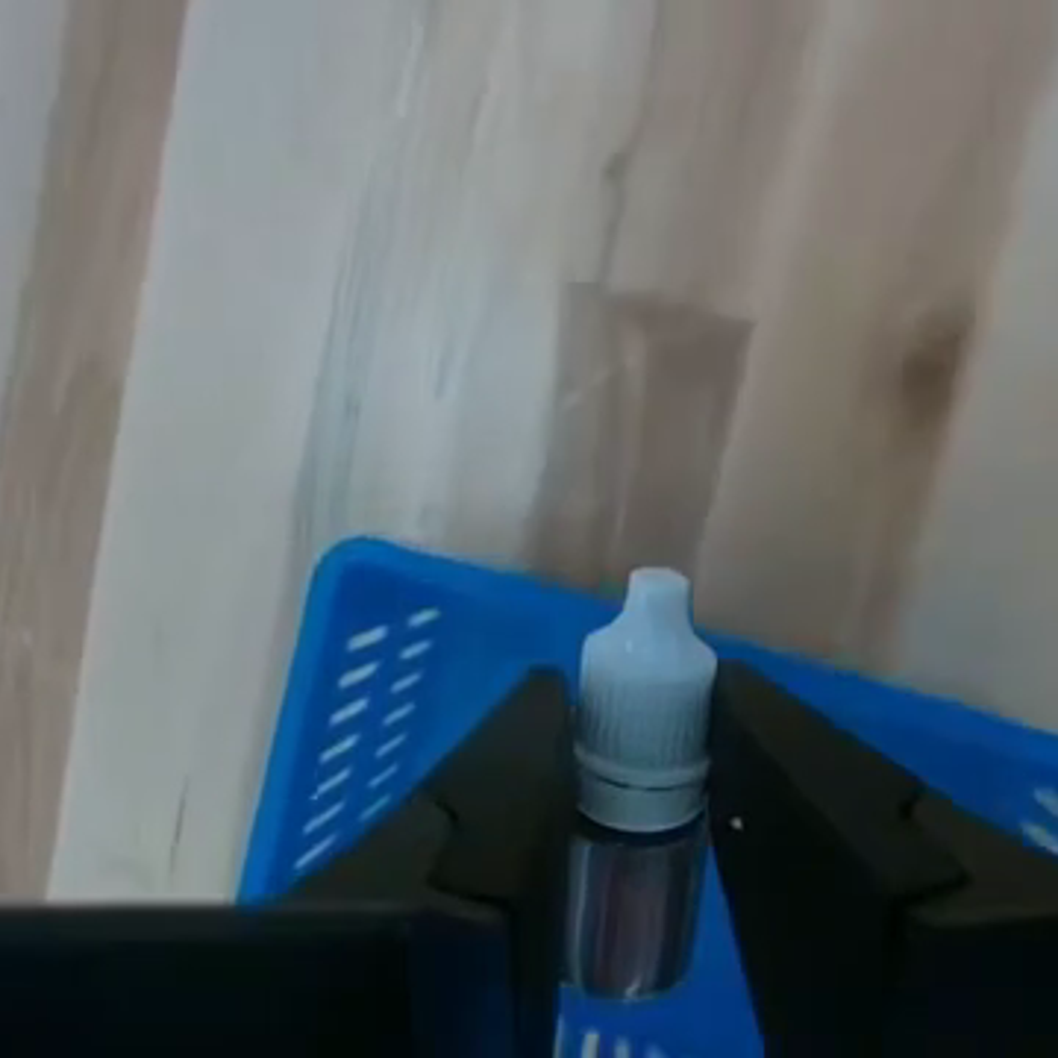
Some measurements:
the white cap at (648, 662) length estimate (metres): 0.028
